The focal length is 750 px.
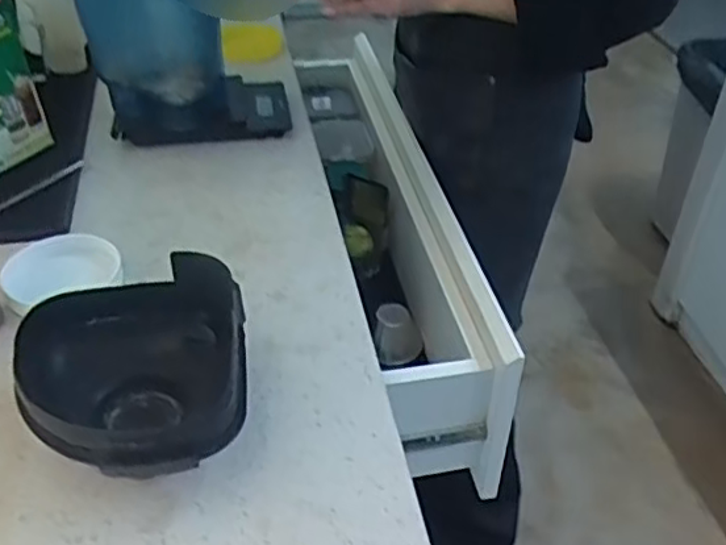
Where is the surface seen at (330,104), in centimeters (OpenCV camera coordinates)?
(-4.7, -24.7, 110.6)

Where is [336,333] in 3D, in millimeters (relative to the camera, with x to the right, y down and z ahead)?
(-21, 48, 591)

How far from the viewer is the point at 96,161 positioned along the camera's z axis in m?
0.766

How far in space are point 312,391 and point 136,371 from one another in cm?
12.6

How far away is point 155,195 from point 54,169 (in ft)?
0.362

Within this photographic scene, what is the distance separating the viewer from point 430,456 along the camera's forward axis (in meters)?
0.744

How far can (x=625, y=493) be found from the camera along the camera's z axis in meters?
1.333

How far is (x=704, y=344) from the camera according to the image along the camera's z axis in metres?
1.526

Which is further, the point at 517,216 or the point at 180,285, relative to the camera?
the point at 517,216

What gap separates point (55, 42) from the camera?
869 mm

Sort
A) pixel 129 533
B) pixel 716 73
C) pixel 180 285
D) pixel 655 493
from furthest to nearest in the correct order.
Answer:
pixel 716 73
pixel 655 493
pixel 180 285
pixel 129 533

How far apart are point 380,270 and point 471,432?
269 mm

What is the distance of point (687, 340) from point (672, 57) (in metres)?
0.922

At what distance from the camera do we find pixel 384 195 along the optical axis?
91.4 cm

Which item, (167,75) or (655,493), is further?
(655,493)

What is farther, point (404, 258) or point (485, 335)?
point (404, 258)

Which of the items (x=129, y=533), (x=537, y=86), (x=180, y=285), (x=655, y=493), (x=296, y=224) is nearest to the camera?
(x=129, y=533)

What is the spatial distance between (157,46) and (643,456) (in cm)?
114.4

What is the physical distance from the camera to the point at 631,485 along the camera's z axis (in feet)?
4.427

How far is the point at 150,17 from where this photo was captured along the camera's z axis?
0.693 m

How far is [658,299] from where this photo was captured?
1614 mm

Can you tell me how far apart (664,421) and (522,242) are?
0.732 meters

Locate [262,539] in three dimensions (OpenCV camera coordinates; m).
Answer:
(-0.061, 0.162, 0.459)
